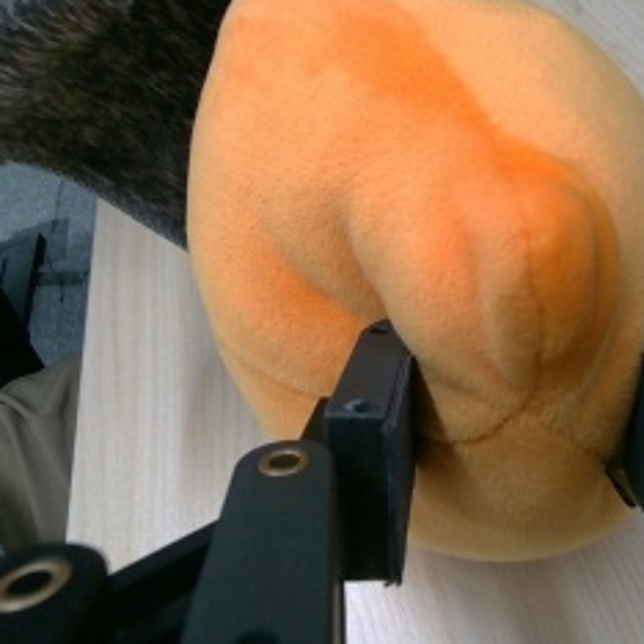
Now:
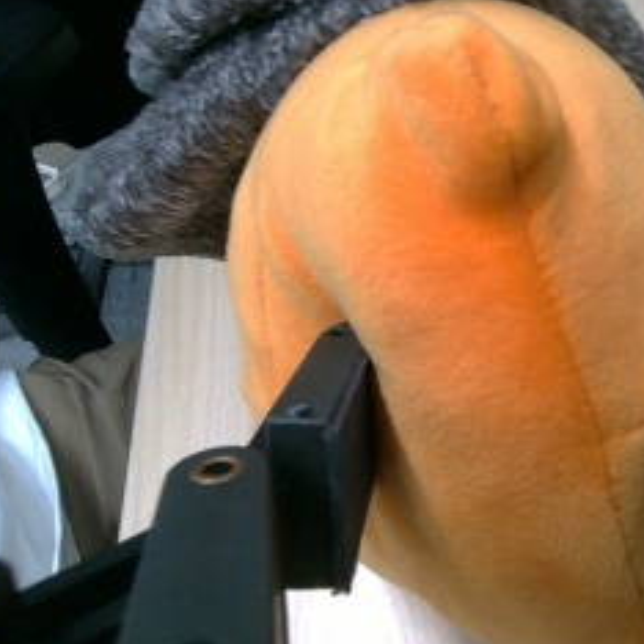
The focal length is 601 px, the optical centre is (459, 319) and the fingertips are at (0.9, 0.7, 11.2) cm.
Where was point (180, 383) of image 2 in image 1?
[121, 403]
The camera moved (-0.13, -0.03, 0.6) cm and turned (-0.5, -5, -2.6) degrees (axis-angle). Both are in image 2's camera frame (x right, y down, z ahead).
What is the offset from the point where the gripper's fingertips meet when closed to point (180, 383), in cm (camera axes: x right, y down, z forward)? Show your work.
Match in image 1: (121, 403)
Lens distortion: small
Corrected for the turn = (121, 403) rotated by (0.5, 5, 2.6) degrees = (184, 381)
Disparity in x = 184 - 180 = 4 px, too small to triangulate
Estimated depth ≈ 21.9 cm
Right of the camera = (x - centre x) * depth / focal length = (180 - 459) * 21.9 / 601 = -10.2 cm
Down from the camera = (y - centre y) * depth / focal length = (383 - 319) * 21.9 / 601 = 2.3 cm
From the fingertips = (right, down, depth) - fingertips = (-10.2, 2.3, 21.9) - (0.9, 0.7, 11.2) = (-11.1, 1.6, 10.7) cm
Between the fingers? no
